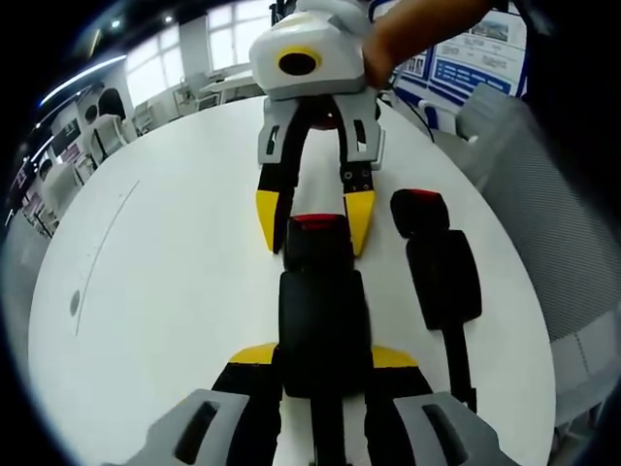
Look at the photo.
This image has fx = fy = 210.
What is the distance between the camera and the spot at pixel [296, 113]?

0.140 metres

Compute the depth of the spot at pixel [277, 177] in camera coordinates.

0.149 metres

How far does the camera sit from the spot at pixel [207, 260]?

0.164 metres

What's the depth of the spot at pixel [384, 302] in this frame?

0.144 metres

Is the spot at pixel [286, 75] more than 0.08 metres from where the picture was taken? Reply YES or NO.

YES

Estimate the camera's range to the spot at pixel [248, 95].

1.846 metres

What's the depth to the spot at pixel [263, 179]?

0.151 metres

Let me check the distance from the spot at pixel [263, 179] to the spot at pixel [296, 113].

0.062 metres

